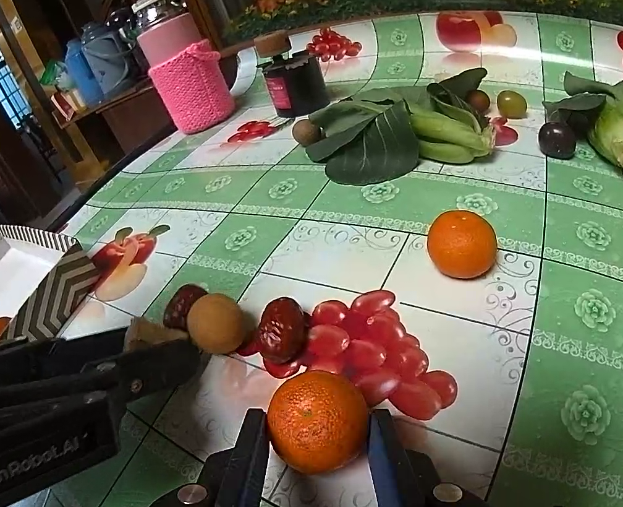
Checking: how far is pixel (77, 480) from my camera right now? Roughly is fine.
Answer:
The range from the camera to pixel (77, 480) is 13 centimeters.
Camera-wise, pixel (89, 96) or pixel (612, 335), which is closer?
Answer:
In the comparison between pixel (89, 96) and pixel (612, 335), the closer to the camera is pixel (612, 335).
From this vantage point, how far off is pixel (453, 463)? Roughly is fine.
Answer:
Pixel (453, 463) lies at roughly 10 centimeters from the camera.
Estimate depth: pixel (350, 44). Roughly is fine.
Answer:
From where the picture was taken, pixel (350, 44) is about 44 centimeters away.
